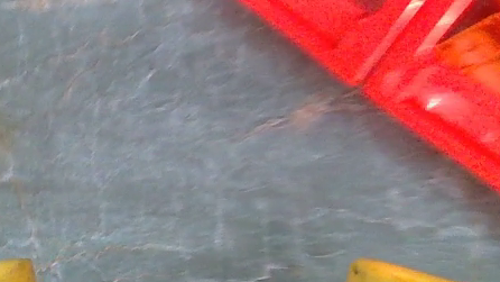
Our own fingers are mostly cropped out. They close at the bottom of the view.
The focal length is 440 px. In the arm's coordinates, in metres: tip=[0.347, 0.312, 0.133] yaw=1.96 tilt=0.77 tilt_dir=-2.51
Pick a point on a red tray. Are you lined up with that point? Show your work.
Red tray: pixel (372, 18)
Where the gripper would land if it went straight down: (248, 263)
Error right in the image ~ 0.055 m
Error up in the image ~ 0.087 m
Image right, in the arm's axes = (cos(yaw), sin(yaw)) = (cos(1.96), sin(1.96)) = (-0.379, 0.925)
Image up, in the arm's axes = (-sin(yaw), cos(yaw)) = (-0.925, -0.379)
Move = error right * image right + error up * image up = 0.055 * (-0.379, 0.925) + 0.087 * (-0.925, -0.379) = (-0.101, 0.018) m
New position = tip + move = (0.347, 0.312) + (-0.101, 0.018) = (0.246, 0.330) m
Distance to move = sqrt((-0.101)**2 + 0.018**2) = 0.103 m
Lined up (within 0.02 m)? 0.103 >= 0.02, so no
